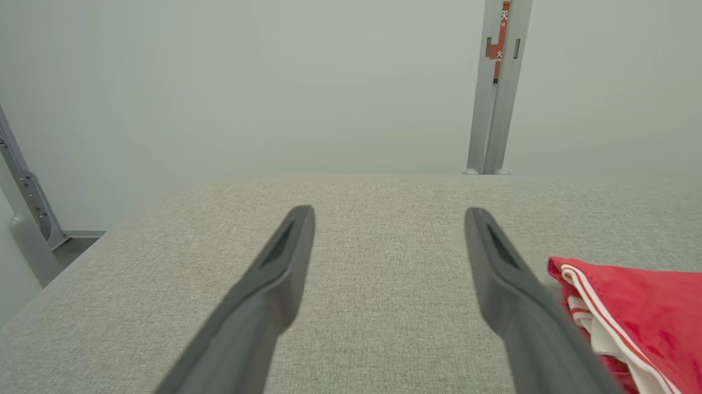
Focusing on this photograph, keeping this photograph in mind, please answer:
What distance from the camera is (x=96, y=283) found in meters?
0.335

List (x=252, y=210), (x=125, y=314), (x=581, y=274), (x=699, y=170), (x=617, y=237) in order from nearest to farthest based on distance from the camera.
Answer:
(x=581, y=274), (x=125, y=314), (x=617, y=237), (x=252, y=210), (x=699, y=170)

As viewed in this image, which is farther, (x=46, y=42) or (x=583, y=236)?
(x=46, y=42)

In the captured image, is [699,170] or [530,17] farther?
[699,170]

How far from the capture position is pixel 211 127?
794 millimetres

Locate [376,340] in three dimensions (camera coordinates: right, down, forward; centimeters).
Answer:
(1.8, 9.7, 24.9)

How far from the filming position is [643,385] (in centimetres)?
17.5

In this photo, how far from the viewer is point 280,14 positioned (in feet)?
2.227

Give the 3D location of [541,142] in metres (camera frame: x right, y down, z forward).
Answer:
(0.395, -0.113, 0.743)

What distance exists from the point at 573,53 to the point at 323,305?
672 mm

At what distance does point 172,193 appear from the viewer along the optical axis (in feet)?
1.615

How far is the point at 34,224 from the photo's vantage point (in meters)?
0.703

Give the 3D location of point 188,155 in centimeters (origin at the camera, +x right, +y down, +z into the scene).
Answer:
(-34.7, -9.0, 82.9)

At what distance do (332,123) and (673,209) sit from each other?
22.60 inches

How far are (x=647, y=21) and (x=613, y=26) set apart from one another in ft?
0.204

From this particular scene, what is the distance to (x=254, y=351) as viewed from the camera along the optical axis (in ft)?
0.227

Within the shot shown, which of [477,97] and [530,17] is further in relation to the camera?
[477,97]

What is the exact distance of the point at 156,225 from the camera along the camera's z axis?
0.413 m

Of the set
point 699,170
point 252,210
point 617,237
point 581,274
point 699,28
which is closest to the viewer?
point 581,274

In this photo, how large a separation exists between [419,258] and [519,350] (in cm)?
25.1

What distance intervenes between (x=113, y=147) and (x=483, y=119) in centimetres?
78.7

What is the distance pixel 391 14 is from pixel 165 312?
1.956 feet

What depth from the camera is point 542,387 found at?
6.0 centimetres
